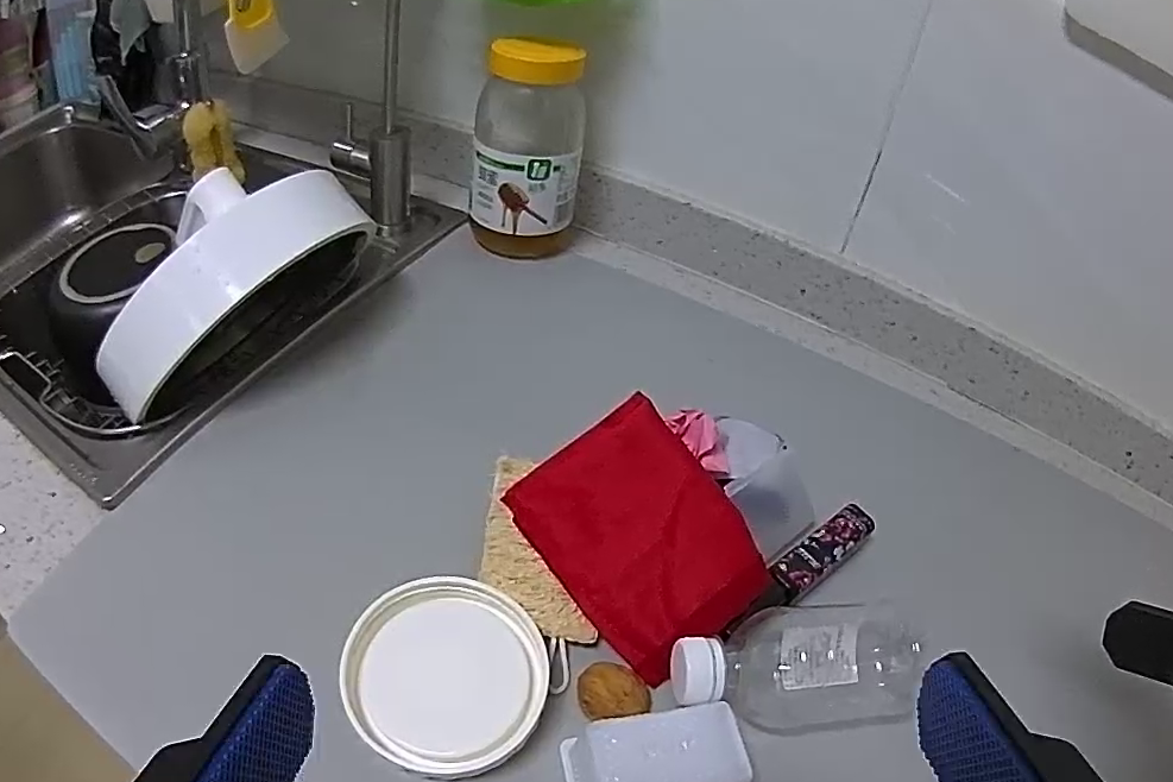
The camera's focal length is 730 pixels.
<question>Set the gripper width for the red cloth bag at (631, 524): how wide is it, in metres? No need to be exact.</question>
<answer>The red cloth bag at (631, 524) is approximately 0.12 m in width.</answer>
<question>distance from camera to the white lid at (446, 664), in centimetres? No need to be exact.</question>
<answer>The white lid at (446, 664) is at a depth of 32 cm.</answer>
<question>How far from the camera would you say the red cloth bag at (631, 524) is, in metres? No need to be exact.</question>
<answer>Measured from the camera, the red cloth bag at (631, 524) is 0.36 m away.</answer>
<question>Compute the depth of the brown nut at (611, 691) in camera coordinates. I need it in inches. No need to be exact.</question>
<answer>Seen from the camera, the brown nut at (611, 691) lies at a depth of 13 in.</answer>
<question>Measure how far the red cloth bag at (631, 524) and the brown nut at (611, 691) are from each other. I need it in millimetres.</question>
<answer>A straight line from the red cloth bag at (631, 524) to the brown nut at (611, 691) would be 83 mm long.</answer>
